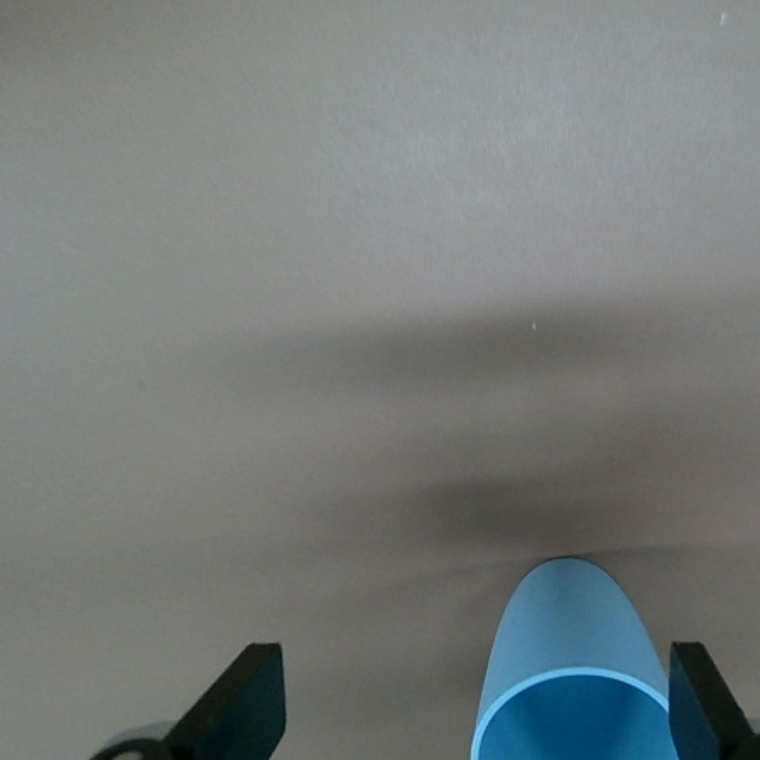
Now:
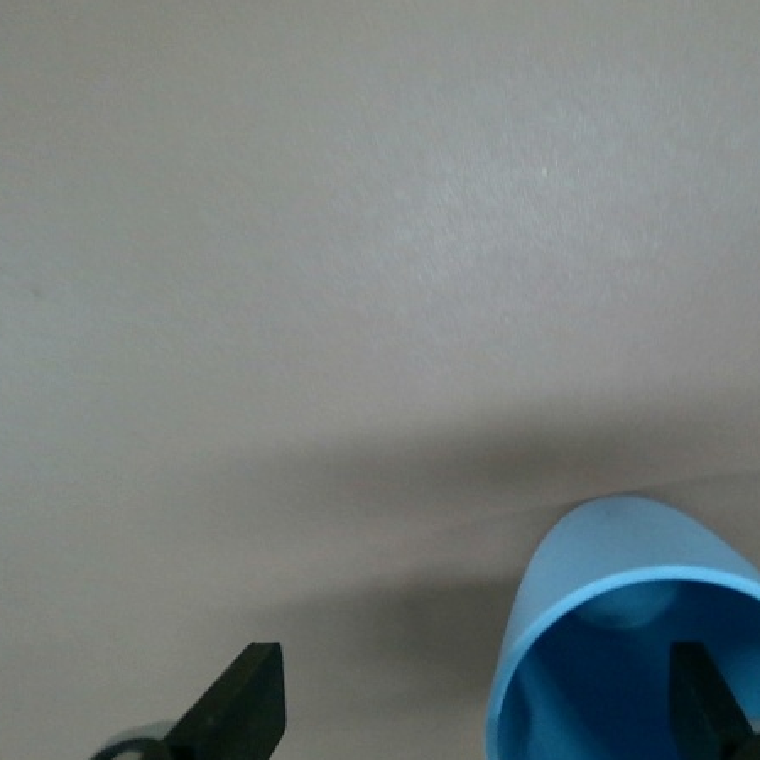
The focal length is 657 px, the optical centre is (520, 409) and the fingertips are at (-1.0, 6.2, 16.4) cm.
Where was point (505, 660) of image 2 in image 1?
[484, 703]
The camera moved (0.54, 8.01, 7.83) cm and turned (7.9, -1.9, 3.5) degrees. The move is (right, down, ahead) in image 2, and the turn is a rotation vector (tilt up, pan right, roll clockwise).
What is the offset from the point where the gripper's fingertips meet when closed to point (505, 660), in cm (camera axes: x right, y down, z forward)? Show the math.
Match in image 1: (484, 703)
Lens distortion: small
With the camera's turn undone = (484, 703) rotated by (-7.9, 1.9, -3.5) degrees = (526, 820)
Disparity in y = 820 − 660 = 160 px
Pixels from centre = 820 − 409 = 411 px
Depth = (focal length × move down − pixels from centre × move ahead) / disparity = (657 × 8.01 − 411 × 7.83) / 160 = (5262.57 − 3218.13) / 160 = 2044.44 / 160 = 12.8 cm
Right of the camera = (x − centre x) × depth / focal length = (505 − 520) × 12.8 / 657 = -0.3 cm
Down from the camera = (y − centre y) × depth / focal length = (660 − 409) × 12.8 / 657 = 4.9 cm
Offset = (right, down, depth) − fingertips = (-0.3, 4.9, 12.8) − (-1.0, 6.2, 16.4) = (0.7, -1.3, -3.6) cm
Between the fingers? maybe
